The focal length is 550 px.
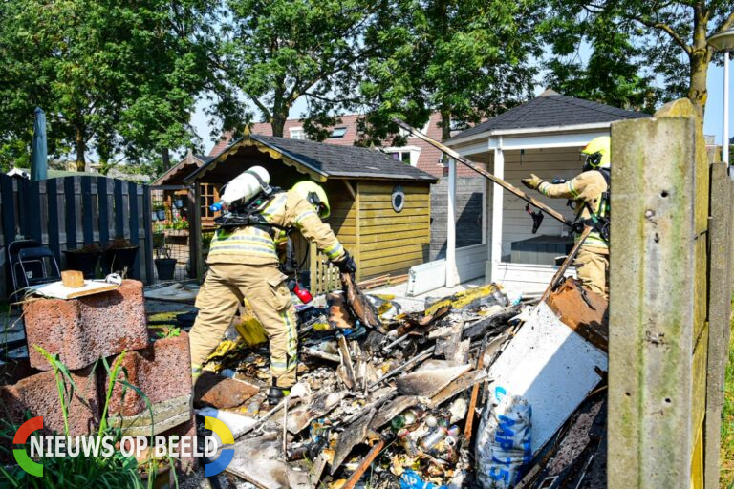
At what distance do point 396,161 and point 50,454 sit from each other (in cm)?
1168

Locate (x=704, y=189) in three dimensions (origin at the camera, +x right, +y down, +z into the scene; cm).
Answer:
(126, -21, 205)

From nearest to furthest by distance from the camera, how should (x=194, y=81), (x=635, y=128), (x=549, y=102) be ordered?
(x=635, y=128)
(x=549, y=102)
(x=194, y=81)

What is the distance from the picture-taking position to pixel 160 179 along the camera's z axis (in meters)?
18.7

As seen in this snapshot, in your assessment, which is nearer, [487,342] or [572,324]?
[572,324]

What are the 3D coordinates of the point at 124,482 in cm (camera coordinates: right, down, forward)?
(-106, 104, 239)

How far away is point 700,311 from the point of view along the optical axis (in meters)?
1.94

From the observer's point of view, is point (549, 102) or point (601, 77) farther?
point (601, 77)

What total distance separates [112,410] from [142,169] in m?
33.5

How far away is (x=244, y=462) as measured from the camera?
3.53 metres

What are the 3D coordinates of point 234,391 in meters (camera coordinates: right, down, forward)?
(-1.11, 1.23, 4.60)

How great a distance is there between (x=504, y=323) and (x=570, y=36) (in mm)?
14232

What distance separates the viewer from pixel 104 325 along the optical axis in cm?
273

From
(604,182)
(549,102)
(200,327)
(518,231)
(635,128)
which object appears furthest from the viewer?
(518,231)

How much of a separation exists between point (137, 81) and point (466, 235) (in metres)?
14.5

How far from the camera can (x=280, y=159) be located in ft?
34.9

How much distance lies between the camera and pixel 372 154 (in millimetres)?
13227

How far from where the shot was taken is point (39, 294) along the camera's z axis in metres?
2.73

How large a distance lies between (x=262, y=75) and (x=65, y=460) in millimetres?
18977

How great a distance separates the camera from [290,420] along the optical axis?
3.95m

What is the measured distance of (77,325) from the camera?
2.59m

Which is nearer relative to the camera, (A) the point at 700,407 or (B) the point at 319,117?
(A) the point at 700,407

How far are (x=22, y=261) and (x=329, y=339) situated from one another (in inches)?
146
